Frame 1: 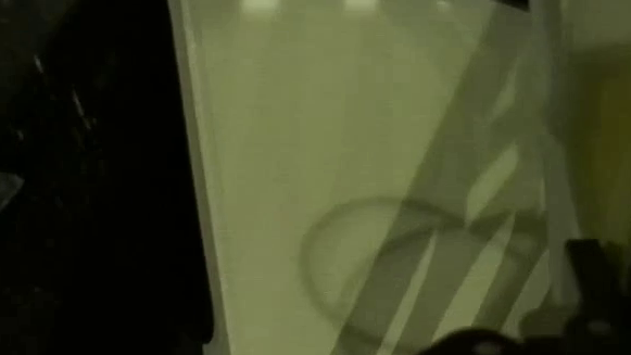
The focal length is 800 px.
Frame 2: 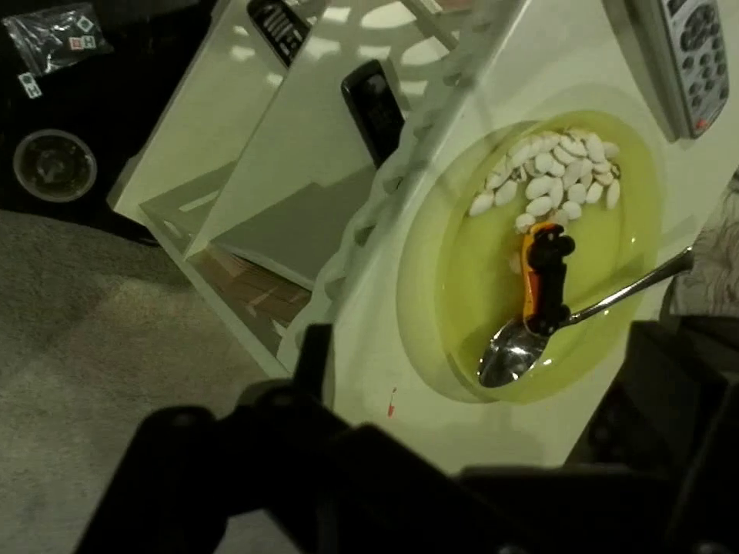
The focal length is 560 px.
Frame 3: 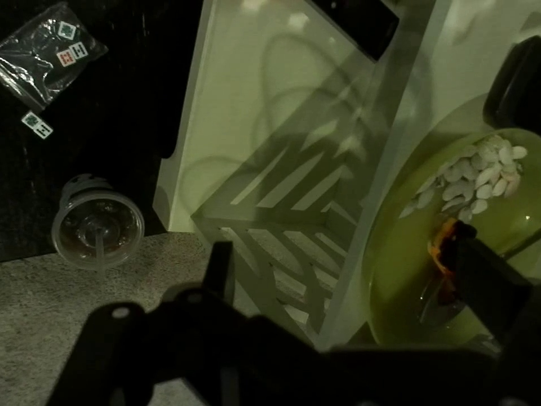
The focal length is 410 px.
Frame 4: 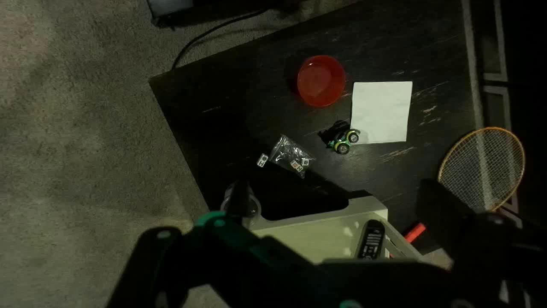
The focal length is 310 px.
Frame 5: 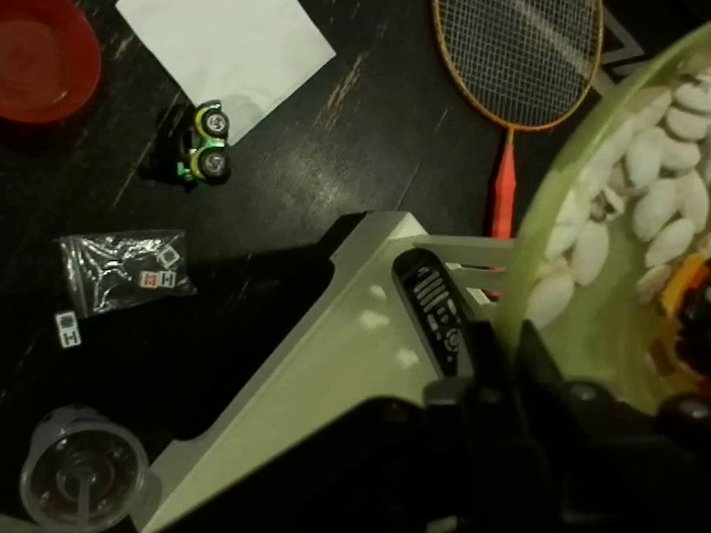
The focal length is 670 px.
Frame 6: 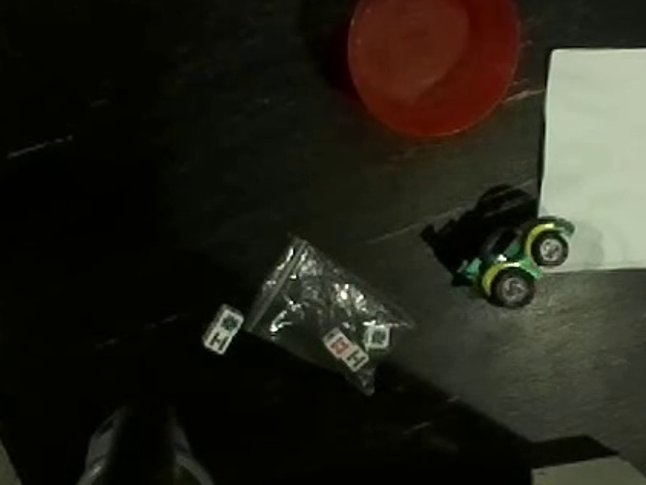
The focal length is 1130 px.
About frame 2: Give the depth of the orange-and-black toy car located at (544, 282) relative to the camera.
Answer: about 13.6 in
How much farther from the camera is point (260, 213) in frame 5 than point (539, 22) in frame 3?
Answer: 18.9 in
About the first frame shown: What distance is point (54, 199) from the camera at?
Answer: about 22.1 in
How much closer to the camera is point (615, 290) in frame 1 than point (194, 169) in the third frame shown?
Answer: 16.5 in
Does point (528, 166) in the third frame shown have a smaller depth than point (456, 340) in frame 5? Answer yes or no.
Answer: yes
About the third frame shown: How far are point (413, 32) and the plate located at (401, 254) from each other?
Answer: about 15.6 in
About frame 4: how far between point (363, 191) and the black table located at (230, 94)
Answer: about 18.7 in
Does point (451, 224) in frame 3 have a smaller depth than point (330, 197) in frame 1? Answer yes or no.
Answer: yes
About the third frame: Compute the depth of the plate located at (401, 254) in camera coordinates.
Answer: about 11.3 in
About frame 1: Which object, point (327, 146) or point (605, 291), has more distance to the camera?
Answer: point (327, 146)
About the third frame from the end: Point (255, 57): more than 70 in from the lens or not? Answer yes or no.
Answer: no
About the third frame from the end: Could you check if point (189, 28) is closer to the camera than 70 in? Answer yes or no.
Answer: yes
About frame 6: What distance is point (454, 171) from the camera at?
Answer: about 33.4 in
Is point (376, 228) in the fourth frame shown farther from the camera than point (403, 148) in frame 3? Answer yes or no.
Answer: yes
